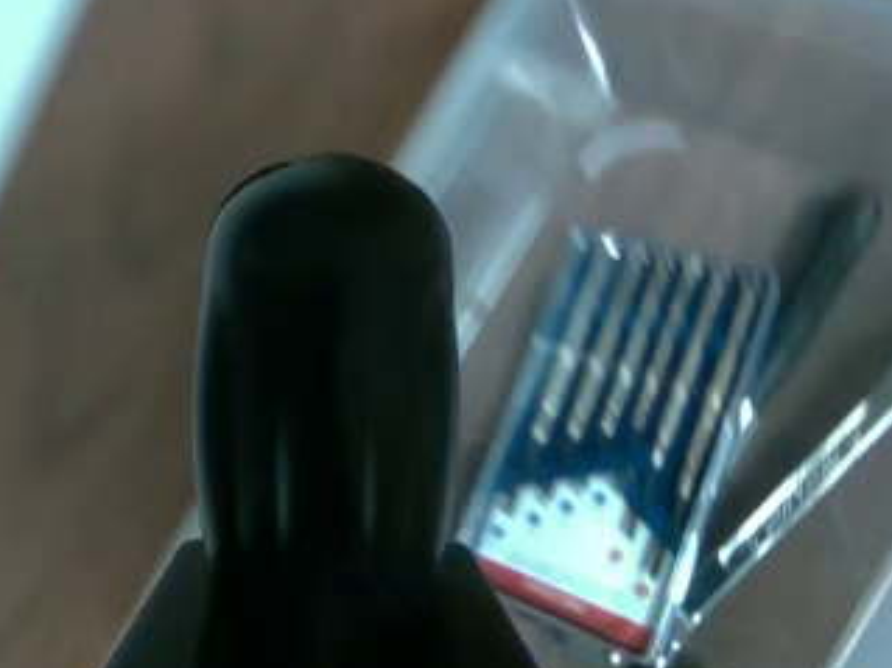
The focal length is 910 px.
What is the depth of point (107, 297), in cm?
42.4
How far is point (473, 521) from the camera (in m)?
0.318
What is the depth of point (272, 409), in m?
0.074
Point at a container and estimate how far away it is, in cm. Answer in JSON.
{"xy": [703, 74], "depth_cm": 29.6}
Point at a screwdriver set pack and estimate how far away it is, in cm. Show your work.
Position in the image: (627, 420)
Edges: (554, 616), (688, 251)
Size in the image = √((688 − 554)² + (616 − 251)²) = 389 px
True size ≈ 13.6 cm
Distance = focal length × true size / size in the image = 910 × 13.6 / 389 = 31.8 cm
